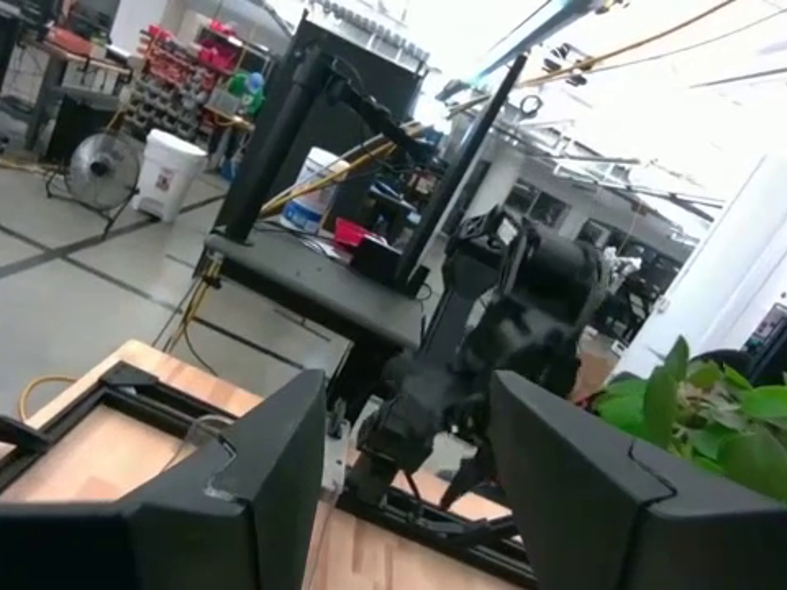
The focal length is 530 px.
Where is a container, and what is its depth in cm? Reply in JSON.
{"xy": [176, 158], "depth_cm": 363.1}
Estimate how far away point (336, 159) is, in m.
1.287
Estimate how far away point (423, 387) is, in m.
0.491
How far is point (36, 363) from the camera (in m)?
2.007
